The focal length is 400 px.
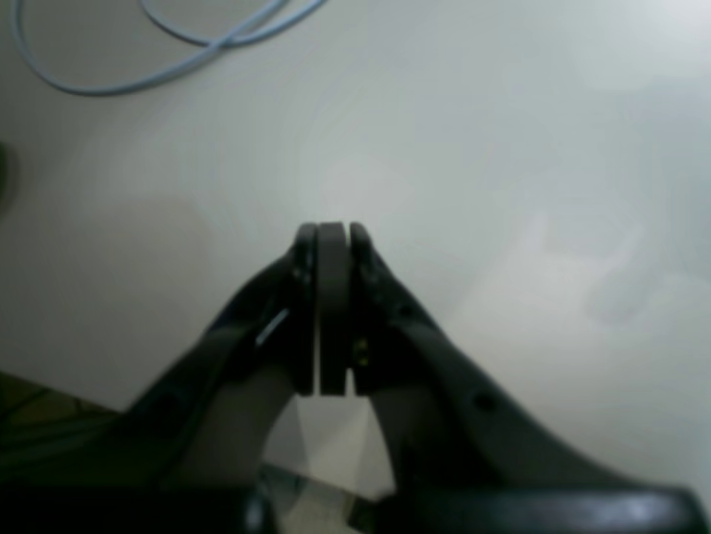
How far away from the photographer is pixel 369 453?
0.584 feet

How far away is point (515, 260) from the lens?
0.620 feet

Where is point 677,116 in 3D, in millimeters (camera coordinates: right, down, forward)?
(147, -69, 193)

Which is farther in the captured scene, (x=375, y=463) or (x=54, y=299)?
(x=54, y=299)

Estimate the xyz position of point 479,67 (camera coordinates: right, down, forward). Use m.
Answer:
(0.065, -0.106, 0.218)

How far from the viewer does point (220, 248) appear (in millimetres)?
219

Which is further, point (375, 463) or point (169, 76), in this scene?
point (169, 76)

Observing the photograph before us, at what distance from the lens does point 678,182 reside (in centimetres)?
18.5

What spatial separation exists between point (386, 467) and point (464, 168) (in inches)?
5.71

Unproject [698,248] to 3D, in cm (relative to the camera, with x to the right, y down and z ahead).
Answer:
(14.3, -0.8, 17.7)

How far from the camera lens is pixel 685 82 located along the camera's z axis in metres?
0.196

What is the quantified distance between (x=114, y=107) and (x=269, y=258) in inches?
6.47

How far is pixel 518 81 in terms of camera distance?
0.212m

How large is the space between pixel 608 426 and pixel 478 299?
2.75 inches

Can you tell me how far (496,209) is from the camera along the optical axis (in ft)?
0.646

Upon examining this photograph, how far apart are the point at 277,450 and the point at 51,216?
0.209m

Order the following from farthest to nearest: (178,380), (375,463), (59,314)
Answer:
(59,314) > (375,463) > (178,380)

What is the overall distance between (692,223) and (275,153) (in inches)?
7.91

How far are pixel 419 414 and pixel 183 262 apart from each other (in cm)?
18.7

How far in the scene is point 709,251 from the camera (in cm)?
17.6

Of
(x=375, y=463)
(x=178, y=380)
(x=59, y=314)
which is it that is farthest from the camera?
(x=59, y=314)

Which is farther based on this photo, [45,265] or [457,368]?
[45,265]

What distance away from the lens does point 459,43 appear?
0.224 metres
